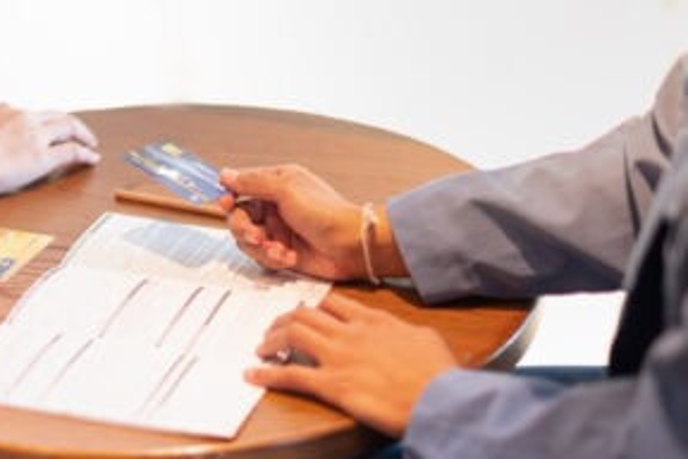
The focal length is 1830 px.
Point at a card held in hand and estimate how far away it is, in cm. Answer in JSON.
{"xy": [177, 170], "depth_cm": 155.5}
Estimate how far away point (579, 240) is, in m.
1.320
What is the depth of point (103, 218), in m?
1.467
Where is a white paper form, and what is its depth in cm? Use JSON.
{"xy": [132, 335], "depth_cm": 127.0}
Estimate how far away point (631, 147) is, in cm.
132.8
